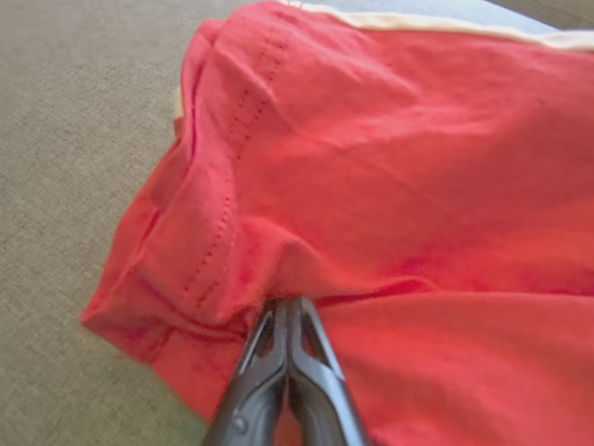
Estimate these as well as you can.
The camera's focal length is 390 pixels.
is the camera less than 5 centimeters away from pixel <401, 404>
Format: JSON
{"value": false}
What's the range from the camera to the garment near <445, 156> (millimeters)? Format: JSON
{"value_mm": 115}
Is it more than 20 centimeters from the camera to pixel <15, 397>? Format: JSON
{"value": false}
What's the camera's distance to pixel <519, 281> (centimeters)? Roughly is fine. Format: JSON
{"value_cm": 11}
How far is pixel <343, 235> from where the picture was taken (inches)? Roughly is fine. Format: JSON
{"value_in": 4}
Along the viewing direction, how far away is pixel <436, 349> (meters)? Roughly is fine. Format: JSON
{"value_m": 0.09}
